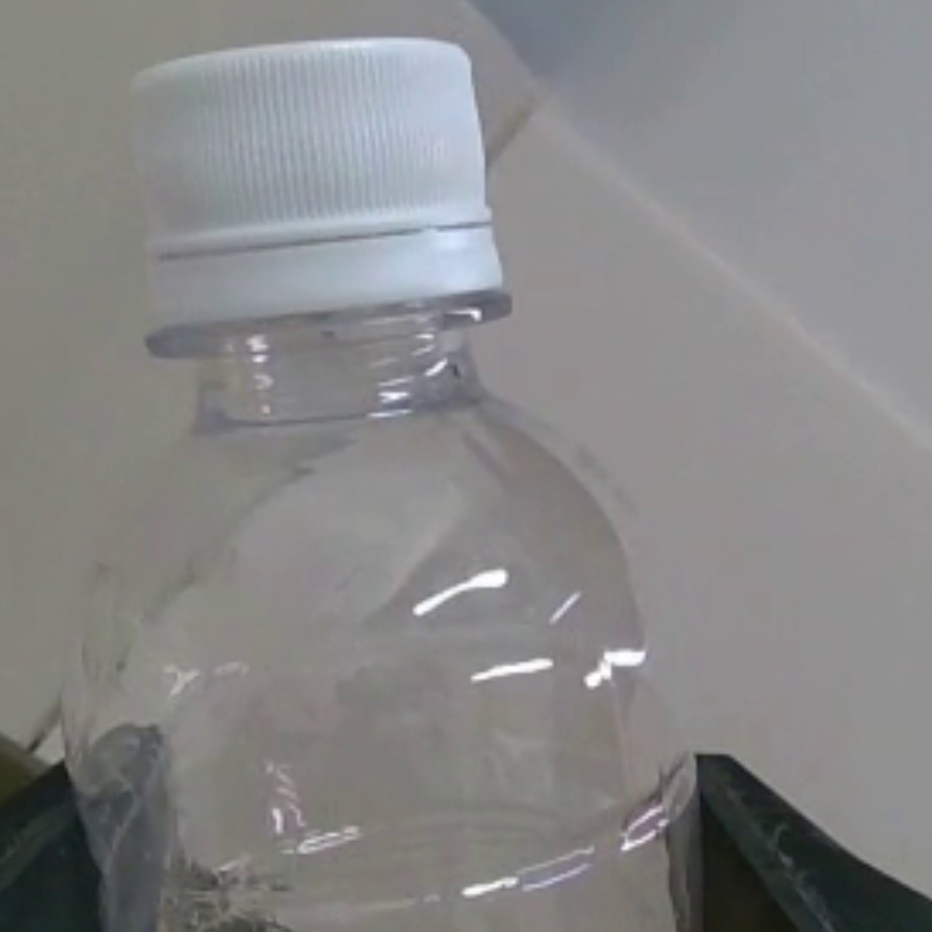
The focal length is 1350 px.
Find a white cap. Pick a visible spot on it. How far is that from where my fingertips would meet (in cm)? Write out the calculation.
Where the fingertips would meet: at (416, 780), depth ≈ 14.9 cm
White cap: at (315, 172), depth ≈ 10.3 cm
Forward = object depth − fingertip depth = 10.3 − 14.9 = -4.6 cm
Right of the fingertips ≈ -0.6 cm
Down from the fingertips ≈ -5.2 cm
Distance = √(forward² + right² + down²) = √((-4.6)² + (-0.6)² + (-5.2)²) = 7.0 cm
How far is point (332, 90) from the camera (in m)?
0.103
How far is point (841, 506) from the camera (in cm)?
57.3
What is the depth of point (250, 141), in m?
0.103
